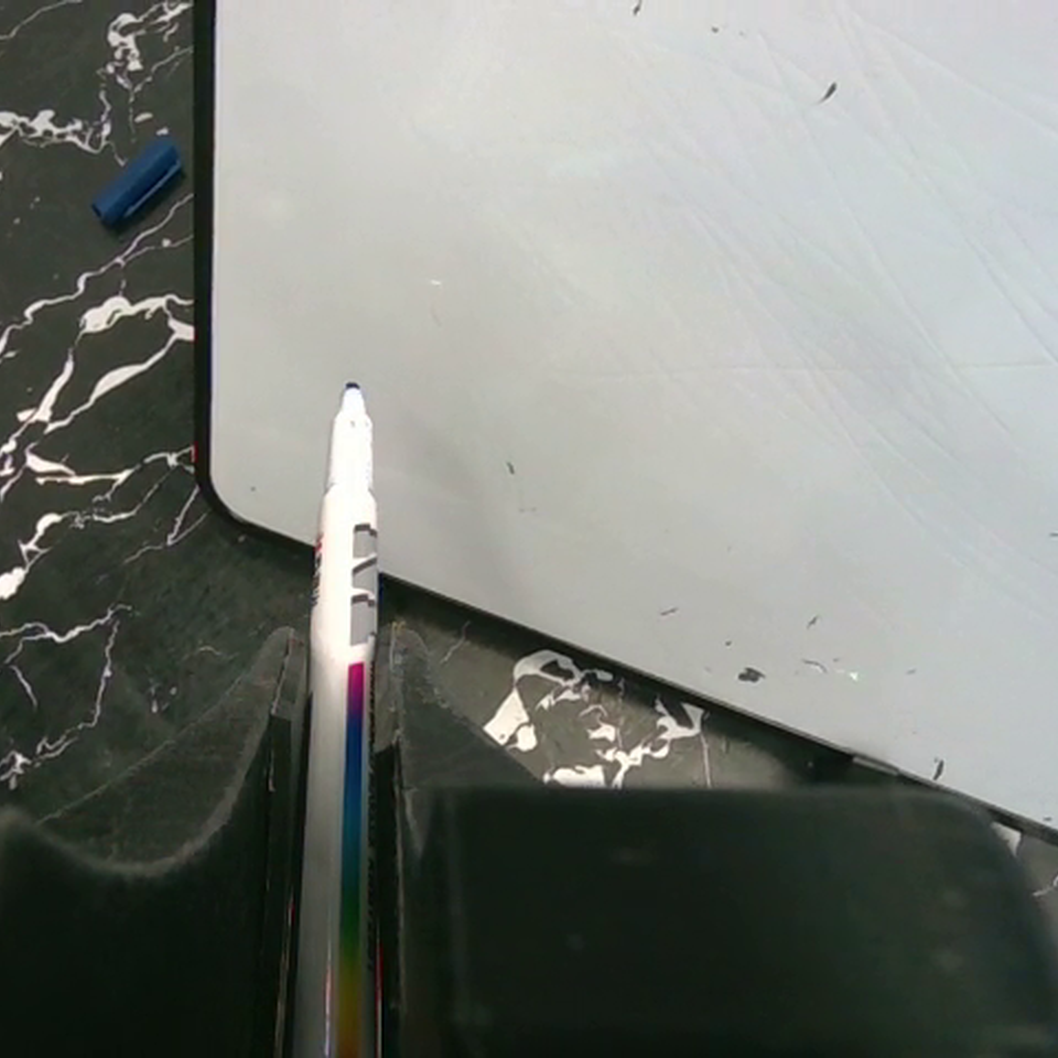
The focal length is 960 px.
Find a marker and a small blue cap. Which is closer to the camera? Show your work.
Marker: pixel (336, 1003), depth ≈ 9.8 cm
Small blue cap: pixel (155, 166), depth ≈ 37.8 cm
Depths: 9.8 < 37.8
Closer: marker
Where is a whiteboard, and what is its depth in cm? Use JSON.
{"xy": [810, 296], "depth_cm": 21.1}
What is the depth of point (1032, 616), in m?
0.23
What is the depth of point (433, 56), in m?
0.22
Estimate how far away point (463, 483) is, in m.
0.28
